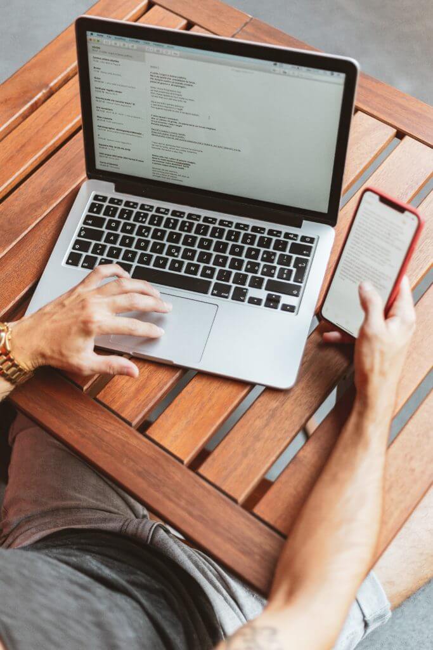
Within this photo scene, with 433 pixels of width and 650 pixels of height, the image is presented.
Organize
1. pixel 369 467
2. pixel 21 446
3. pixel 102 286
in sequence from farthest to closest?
pixel 21 446 > pixel 102 286 > pixel 369 467

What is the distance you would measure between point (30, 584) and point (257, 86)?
67 cm

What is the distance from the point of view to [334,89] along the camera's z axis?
724mm

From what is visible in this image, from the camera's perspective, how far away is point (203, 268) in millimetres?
845

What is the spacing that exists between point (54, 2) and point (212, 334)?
5.62 feet

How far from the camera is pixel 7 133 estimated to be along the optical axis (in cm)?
102

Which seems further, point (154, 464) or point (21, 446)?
point (21, 446)

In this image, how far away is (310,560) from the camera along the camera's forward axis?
0.65 metres

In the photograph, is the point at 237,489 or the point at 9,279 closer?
the point at 237,489

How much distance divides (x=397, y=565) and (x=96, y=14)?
110 centimetres

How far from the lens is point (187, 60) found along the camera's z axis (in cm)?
76

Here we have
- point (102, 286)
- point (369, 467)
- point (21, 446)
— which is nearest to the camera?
point (369, 467)

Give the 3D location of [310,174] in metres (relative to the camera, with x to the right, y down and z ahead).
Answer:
(0.13, -0.20, 0.80)

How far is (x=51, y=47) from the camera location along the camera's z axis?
3.52ft

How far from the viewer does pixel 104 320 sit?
2.60 ft

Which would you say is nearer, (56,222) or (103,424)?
(103,424)

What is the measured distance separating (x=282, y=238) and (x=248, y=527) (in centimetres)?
39

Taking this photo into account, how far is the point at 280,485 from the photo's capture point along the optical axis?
2.38 ft

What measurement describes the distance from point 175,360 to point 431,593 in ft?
2.73

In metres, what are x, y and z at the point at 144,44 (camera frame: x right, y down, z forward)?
(-0.09, -0.36, 0.76)

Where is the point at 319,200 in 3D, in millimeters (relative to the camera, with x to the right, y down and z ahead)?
(142, -171, 827)

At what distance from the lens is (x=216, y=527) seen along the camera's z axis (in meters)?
0.71

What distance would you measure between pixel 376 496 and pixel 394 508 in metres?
0.04
